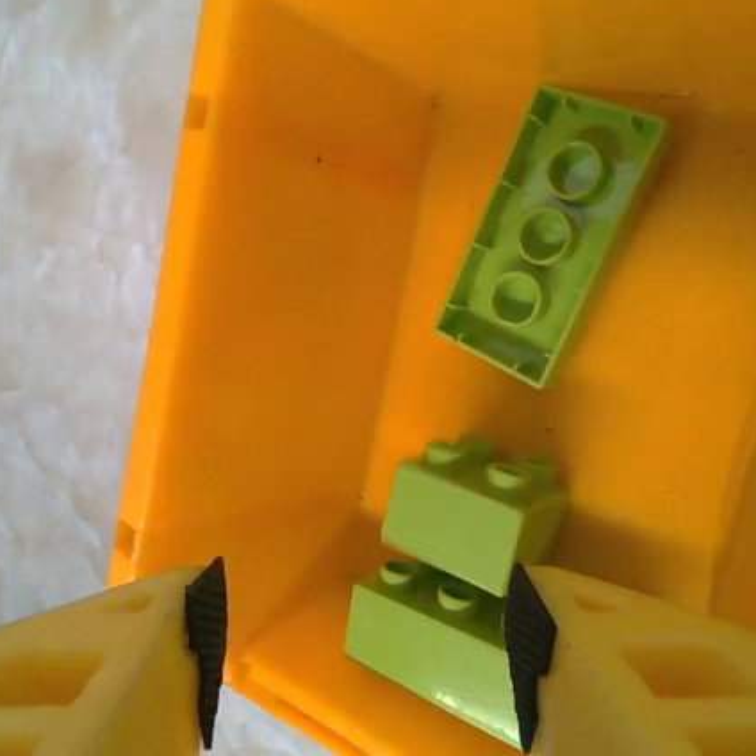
One person says the lime green studded brick at 583,157 is left of the lime-green brick at 425,630 in the camera view; another says right. Which word did the mistaken person use: right or left? -> left
Would shifting the gripper to the right, as the camera sees it, shrink its sideways misalignment with the lime green studded brick at 583,157? -> yes
The orange bin at 735,416 would linger in the frame longest under a pan in which direction, left or right? -> right
With y measured upward from the image's bottom edge, is the y of the lime green studded brick at 583,157 greater than the y of the lime-green brick at 425,630? -> yes
